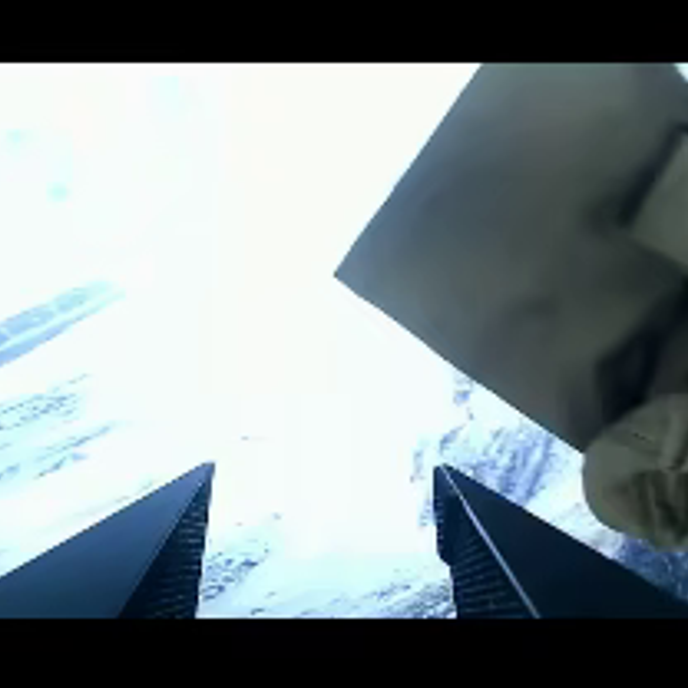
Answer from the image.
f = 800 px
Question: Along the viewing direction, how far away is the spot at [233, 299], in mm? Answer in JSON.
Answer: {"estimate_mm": 425}

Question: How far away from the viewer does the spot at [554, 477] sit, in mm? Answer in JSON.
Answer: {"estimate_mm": 465}

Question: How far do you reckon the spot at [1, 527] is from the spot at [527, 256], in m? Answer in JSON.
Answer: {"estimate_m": 0.328}

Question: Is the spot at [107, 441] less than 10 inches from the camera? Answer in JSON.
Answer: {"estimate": false}

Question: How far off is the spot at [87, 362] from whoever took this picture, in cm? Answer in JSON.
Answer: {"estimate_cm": 42.3}

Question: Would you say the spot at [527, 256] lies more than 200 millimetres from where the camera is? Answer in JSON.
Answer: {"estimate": true}

